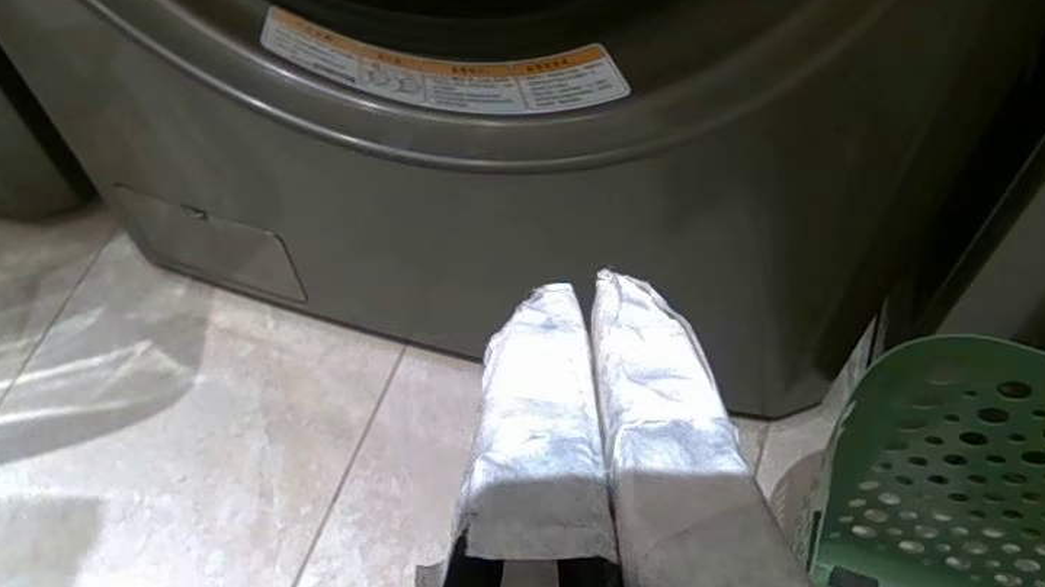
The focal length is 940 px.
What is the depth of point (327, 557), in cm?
78.1
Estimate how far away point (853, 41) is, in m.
0.448
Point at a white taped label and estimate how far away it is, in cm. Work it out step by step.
Position in the image: (567, 80)
Edge pixels: (266, 48), (629, 89)
Size in the image = sqrt((629 - 266)^2 + (89 - 48)^2) = 365 px
True size: about 24.0 cm
Distance = focal length * true size / size in the image = 940 * 24.0 / 365 = 61.8 cm
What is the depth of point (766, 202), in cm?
56.2
